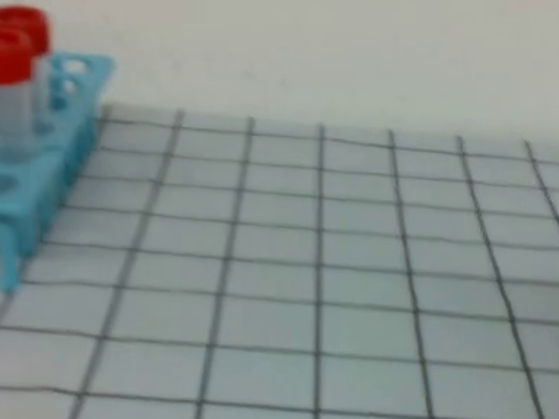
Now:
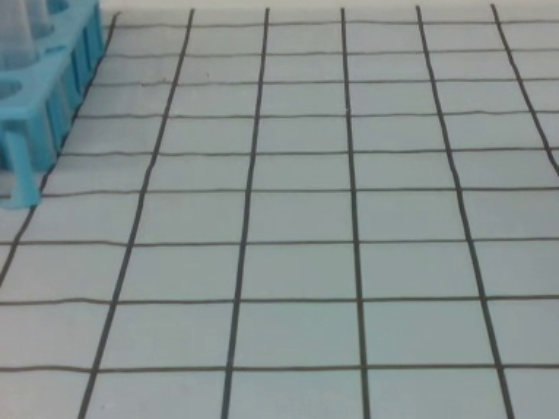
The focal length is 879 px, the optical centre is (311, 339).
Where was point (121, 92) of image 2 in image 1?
[107, 186]
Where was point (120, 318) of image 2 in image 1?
[86, 411]
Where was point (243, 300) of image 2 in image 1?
[206, 402]
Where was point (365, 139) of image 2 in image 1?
[333, 254]
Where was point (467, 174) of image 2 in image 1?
[425, 297]
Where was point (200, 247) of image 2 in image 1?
[169, 346]
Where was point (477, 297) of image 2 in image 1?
[426, 417]
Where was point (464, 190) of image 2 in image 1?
[421, 313]
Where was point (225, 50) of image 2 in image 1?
[208, 154]
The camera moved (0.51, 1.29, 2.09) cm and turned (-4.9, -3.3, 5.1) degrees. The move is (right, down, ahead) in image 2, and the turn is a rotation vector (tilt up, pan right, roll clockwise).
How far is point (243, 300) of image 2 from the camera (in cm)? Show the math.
In image 1: (206, 402)
Lens distortion: small
Corrected for the turn = (206, 402) rotated by (4.9, 3.3, -5.1) degrees = (260, 333)
Disparity in y = 333 - 300 = 33 px
Pixels from centre = 333 - 339 = -6 px
Depth = (focal length * move down - pixels from centre * move ahead) / disparity = (879 * 1.29 - (-6) * 2.09) / 33 = (1133.91 - (-12.54)) / 33 = 1146.45 / 33 = 34.7 cm
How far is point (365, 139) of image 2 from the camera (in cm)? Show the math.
In image 1: (333, 254)
Lens distortion: small
Corrected for the turn = (333, 254) rotated by (4.9, 3.3, -5.1) degrees = (373, 173)
Disparity in y = 173 - 139 = 34 px
Pixels from centre = 173 - 339 = -166 px
Depth = (focal length * move down - pixels from centre * move ahead) / disparity = (879 * 1.29 - (-166) * 2.09) / 34 = (1133.91 - (-346.94)) / 34 = 1480.85 / 34 = 43.6 cm
